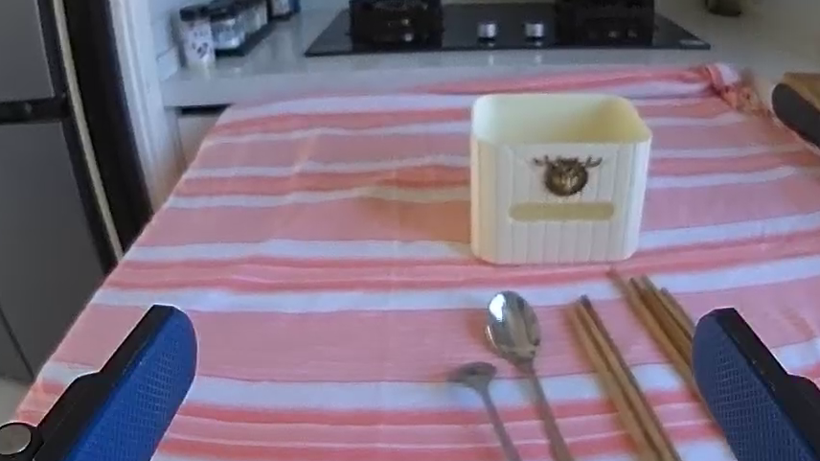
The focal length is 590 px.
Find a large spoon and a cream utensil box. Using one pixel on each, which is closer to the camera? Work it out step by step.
Large spoon: pixel (512, 320), depth ≈ 44.3 cm
Cream utensil box: pixel (555, 164), depth ≈ 49.5 cm
Comparison: 44.3 < 49.5
Answer: large spoon
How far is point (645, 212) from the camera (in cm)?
61.0
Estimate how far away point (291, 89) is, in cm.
94.2
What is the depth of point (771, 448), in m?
0.072
